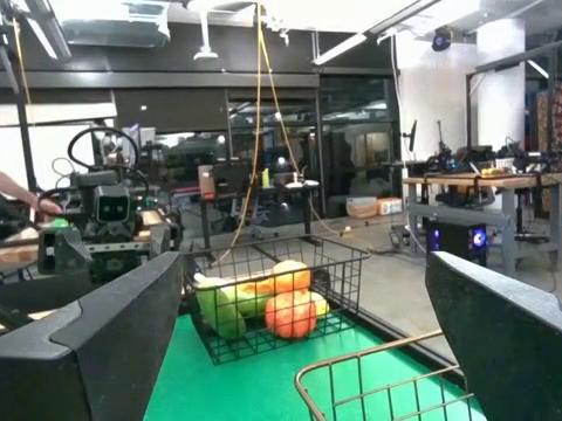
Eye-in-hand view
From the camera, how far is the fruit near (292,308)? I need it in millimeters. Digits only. 584
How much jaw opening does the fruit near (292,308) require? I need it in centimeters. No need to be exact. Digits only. 8
